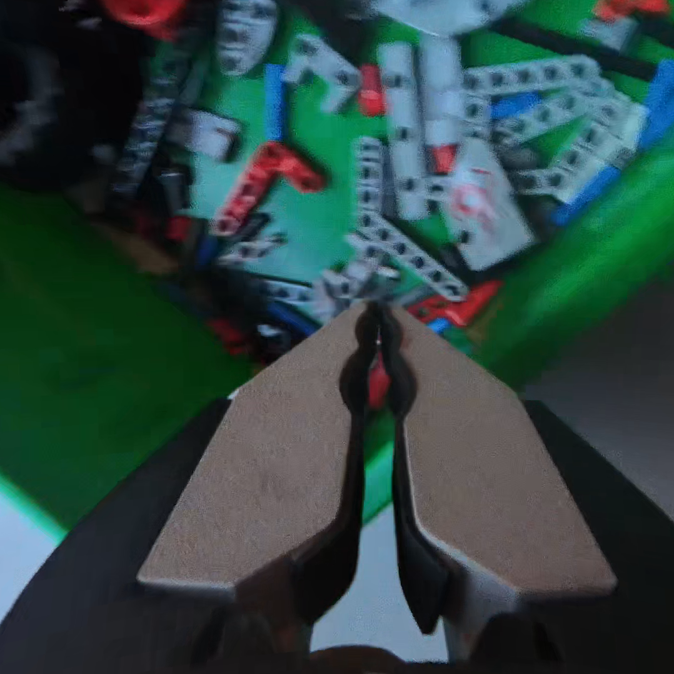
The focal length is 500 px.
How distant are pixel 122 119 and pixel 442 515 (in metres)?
0.19

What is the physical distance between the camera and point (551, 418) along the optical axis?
87 mm

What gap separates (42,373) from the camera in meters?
0.15

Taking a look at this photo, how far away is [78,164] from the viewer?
0.621ft

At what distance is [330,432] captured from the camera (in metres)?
0.09

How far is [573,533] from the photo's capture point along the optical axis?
67 mm

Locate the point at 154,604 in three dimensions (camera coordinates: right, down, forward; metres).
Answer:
(-0.022, 0.033, 0.064)

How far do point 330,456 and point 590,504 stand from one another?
41 mm

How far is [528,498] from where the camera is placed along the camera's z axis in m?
0.07

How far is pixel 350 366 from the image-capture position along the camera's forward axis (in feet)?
0.34

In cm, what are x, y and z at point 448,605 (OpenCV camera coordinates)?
(1.6, 3.8, 6.9)

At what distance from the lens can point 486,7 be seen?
0.15m

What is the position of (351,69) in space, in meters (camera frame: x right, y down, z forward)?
(0.006, -0.087, 0.169)

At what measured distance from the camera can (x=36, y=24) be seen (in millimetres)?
169
